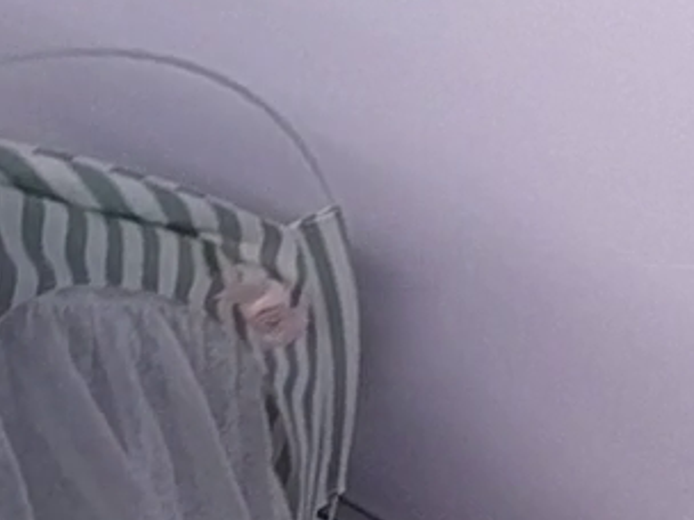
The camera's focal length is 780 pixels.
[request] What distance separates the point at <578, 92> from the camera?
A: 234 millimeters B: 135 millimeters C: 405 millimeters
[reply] C
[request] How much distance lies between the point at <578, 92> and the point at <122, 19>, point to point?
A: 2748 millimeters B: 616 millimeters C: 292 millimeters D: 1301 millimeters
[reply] C
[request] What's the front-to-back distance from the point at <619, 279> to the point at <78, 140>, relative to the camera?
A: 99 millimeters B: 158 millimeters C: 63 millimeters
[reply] A
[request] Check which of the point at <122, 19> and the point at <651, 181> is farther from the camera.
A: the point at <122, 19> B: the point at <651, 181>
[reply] A
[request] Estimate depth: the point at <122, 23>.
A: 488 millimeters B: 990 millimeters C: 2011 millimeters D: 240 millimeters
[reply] A
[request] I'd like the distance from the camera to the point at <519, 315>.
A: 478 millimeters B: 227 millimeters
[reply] A
